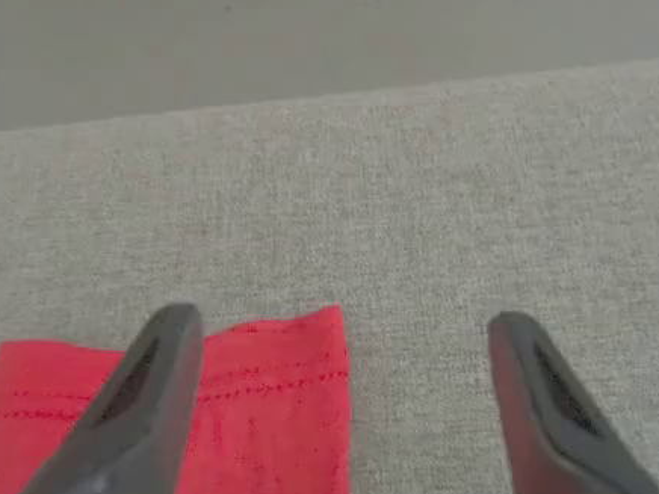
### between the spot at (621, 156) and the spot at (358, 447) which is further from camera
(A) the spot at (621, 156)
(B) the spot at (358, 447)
A

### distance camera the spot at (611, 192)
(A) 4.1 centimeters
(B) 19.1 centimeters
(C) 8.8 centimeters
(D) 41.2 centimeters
B

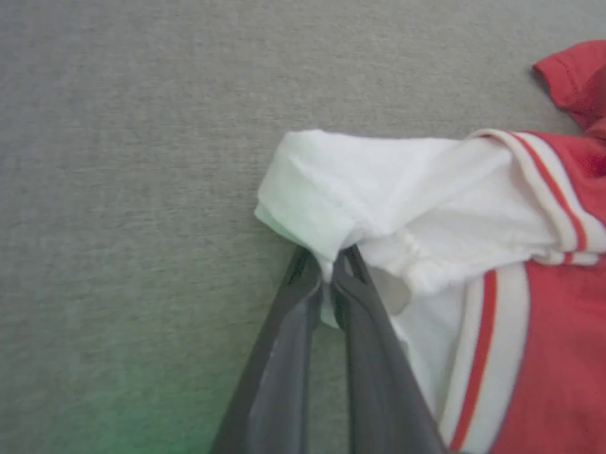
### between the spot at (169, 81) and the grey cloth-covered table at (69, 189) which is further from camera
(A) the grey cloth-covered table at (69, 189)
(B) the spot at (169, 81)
B

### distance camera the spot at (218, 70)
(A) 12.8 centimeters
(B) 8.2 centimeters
A

